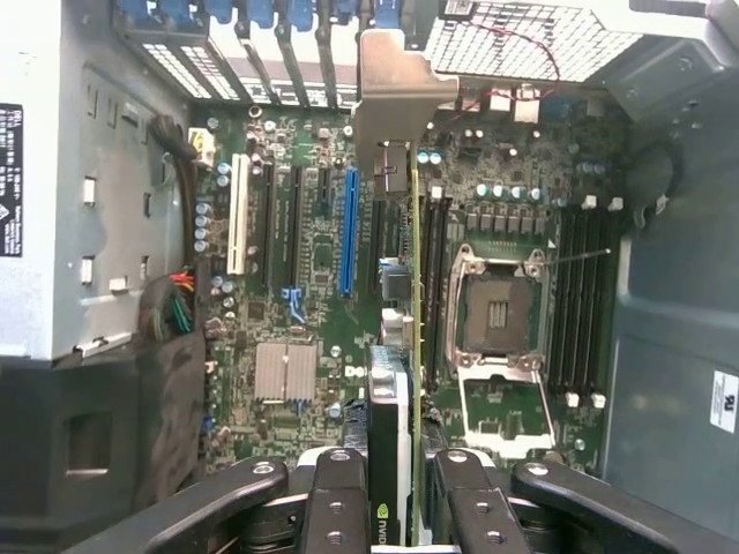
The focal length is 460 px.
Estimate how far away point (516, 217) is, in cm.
33.9
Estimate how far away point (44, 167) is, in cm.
19.2
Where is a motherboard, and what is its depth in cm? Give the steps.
Position in the image: (301, 245)
Endpoints: (211, 284), (613, 284)
Apparent size = 613 - 211 = 402 px
Actual size ≈ 30.4 cm
Depth = focal length × actual size / apparent size = 460 × 30.4 / 402 = 34.8 cm
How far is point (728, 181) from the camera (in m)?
0.246
